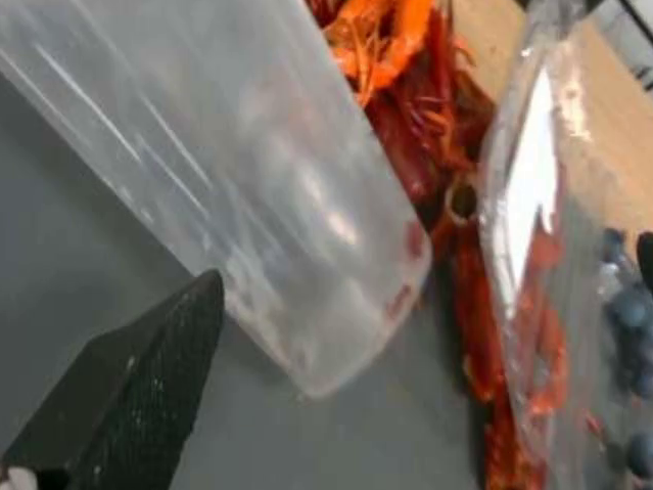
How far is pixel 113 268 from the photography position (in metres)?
0.164

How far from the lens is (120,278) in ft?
0.539

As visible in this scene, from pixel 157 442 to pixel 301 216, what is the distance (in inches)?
2.17

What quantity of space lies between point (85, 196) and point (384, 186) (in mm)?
96

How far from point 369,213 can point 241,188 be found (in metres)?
0.036

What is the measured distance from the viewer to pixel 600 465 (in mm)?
249

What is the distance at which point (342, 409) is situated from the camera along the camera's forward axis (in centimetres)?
18.8

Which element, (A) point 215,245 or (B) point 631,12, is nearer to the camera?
(A) point 215,245

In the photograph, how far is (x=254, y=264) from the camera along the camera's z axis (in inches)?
5.33

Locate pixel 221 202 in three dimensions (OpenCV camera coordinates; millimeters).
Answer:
(-26, -8, 131)

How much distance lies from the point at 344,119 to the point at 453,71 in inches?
5.14

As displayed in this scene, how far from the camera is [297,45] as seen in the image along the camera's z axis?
136 mm

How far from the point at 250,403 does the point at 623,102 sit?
46.8 centimetres

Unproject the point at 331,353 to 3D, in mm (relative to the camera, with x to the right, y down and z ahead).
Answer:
(2, 23, 142)

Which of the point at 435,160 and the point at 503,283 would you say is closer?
the point at 503,283

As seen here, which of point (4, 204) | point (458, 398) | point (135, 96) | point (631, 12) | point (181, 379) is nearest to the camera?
point (181, 379)

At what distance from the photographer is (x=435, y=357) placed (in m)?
0.219

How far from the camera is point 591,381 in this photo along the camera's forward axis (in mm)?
273

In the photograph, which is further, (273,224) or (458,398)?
(458,398)

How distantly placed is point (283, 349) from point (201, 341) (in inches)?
1.45

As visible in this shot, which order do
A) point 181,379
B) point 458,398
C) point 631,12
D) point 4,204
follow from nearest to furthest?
point 181,379 < point 4,204 < point 458,398 < point 631,12

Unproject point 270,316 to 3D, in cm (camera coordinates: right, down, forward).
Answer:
(-1.5, 1.5, 14.1)

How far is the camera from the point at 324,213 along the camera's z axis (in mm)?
134
